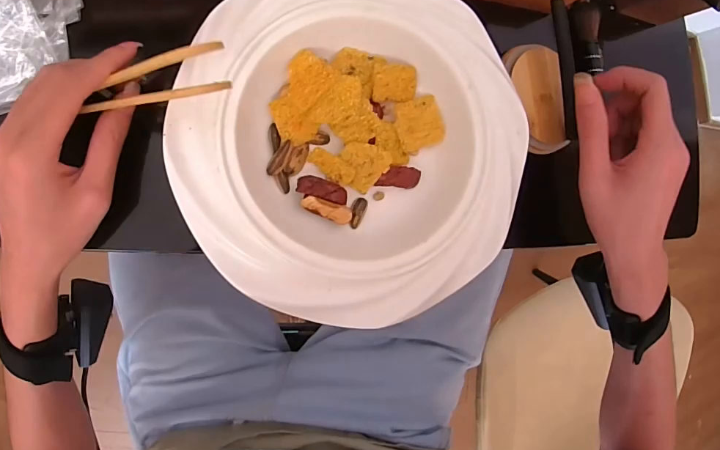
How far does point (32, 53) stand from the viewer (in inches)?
8.60

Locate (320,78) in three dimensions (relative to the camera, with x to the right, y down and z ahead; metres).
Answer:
(-0.022, -0.086, 0.257)

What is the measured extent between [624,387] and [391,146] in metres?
0.296

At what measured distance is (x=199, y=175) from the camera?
0.756 ft

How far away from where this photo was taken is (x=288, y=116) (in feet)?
0.861

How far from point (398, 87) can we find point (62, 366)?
290 mm

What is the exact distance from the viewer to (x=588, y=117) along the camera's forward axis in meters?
0.253

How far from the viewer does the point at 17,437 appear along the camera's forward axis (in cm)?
24.7

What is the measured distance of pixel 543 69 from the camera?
312 millimetres

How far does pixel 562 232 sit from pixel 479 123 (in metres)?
0.191

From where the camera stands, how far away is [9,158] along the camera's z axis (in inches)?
6.71

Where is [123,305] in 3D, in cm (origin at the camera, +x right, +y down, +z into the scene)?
(-27.2, 9.8, 47.0)

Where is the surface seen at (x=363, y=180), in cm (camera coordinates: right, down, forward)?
(0.2, -2.7, 28.0)

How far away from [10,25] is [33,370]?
22.9 cm

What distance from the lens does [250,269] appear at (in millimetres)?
242

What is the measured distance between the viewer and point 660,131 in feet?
0.749
